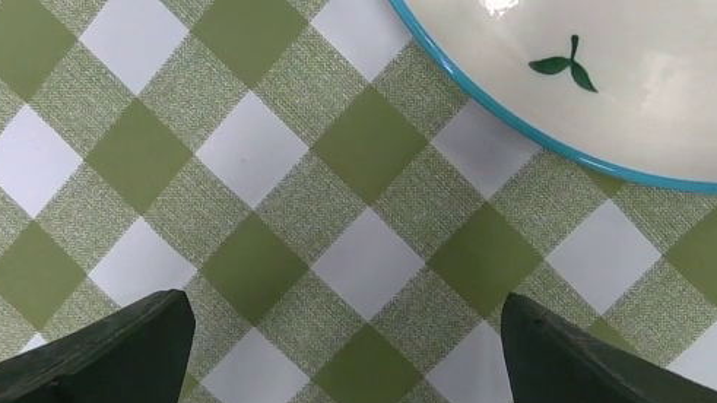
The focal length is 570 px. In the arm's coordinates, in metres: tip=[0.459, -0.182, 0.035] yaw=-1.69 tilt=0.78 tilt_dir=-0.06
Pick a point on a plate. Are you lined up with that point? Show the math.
Plate: at (635, 22)
Going straight down, the gripper lands at: (350, 286)
Error right in the picture ≈ 0.075 m
Error up in the picture ≈ 0.072 m
Picture right, in the arm's axes = (cos(yaw), sin(yaw)) = (cos(-1.69), sin(-1.69)) = (-0.119, -0.993)
Picture up, in the arm's axes = (-sin(yaw), cos(yaw)) = (0.993, -0.119)
Move = error right · picture right + error up · picture up = 0.075 · (-0.119, -0.993) + 0.072 · (0.993, -0.119) = (0.063, -0.083) m
Goal = tip + move = (0.459, -0.182) + (0.063, -0.083) = (0.522, -0.265) m
Distance to move = √(0.063² + (-0.083)²) = 0.104 m
Lined up (within 0.02 m)? 0.104 ≥ 0.02, so no
